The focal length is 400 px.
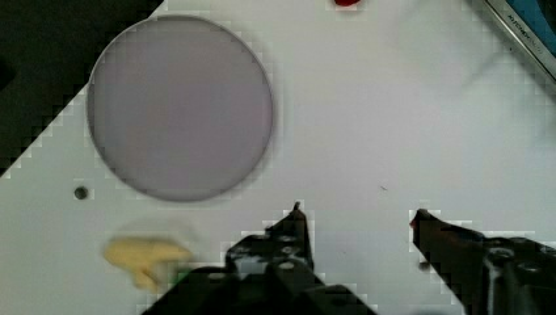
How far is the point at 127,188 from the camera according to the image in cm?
52.9

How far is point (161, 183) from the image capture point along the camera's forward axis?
1.675 ft

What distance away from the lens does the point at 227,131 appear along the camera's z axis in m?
0.514

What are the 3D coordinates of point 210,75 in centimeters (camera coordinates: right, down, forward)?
(-9.3, -9.8, 51.3)

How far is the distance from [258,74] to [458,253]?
415mm

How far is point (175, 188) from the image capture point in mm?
511

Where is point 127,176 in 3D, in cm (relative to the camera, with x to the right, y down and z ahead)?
(-19.6, 2.9, 51.0)

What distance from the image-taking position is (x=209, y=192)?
51.4cm

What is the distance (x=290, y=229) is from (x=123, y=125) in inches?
16.63

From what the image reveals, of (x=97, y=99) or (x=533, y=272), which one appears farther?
(x=97, y=99)

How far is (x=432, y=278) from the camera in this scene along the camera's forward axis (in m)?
0.530

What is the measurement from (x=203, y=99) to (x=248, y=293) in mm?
429

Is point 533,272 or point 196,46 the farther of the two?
point 196,46

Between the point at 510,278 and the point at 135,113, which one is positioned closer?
the point at 510,278

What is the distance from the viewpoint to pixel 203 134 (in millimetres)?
512

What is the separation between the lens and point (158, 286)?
52.2 centimetres

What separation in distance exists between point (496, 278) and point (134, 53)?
0.485 m
